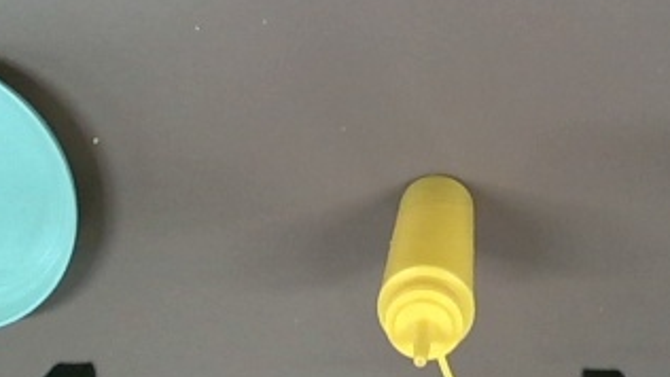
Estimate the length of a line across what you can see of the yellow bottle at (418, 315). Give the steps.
Actual size ≈ 4.8 cm
Edges: (378, 318), (475, 311)
Apparent size = √((475 - 378)² + (318 - 311)²) = 97 px
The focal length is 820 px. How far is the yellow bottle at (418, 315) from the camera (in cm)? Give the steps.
Depth = focal length × actual size / apparent size = 820 × 4.8 / 97 = 40.6 cm
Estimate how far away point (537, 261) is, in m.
0.539
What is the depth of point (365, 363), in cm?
56.9
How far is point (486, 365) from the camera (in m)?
0.562
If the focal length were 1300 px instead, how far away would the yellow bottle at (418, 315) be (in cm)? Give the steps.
Depth = focal length × actual size / apparent size = 1300 × 4.8 / 97 = 64.3 cm
